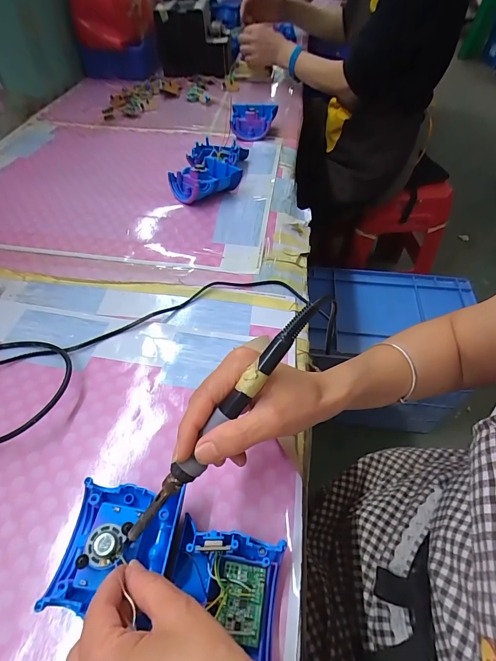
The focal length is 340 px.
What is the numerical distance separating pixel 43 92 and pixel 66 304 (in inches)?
29.63

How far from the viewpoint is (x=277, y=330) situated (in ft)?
1.342

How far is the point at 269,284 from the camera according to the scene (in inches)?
17.72

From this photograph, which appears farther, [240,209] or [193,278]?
[240,209]

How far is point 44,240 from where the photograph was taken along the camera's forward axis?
49.7 centimetres

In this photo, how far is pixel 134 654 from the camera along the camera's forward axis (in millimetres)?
160

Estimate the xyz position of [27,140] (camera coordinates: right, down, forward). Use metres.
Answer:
(-0.424, -0.367, 0.653)

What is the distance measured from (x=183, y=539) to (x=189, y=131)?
729mm

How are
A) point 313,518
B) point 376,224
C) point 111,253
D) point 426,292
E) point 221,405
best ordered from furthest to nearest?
point 376,224 → point 426,292 → point 111,253 → point 313,518 → point 221,405

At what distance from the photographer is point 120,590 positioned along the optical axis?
20.1 centimetres

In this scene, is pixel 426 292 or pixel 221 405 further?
pixel 426 292

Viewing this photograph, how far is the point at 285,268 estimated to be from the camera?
1.559 feet

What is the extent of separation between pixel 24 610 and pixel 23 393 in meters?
0.189

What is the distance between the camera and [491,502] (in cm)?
20.5

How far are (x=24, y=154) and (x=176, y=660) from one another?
2.510ft

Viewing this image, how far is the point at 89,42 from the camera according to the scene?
2.707ft

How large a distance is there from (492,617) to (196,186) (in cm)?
52.0

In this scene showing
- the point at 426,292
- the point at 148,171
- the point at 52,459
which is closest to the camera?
the point at 52,459

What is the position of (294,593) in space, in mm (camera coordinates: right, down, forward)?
(35, 195, 252)

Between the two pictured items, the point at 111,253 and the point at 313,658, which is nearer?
the point at 313,658

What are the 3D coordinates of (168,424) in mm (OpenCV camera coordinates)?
(-78, 92, 330)

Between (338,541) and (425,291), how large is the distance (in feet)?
2.400

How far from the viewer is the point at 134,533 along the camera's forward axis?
0.232m
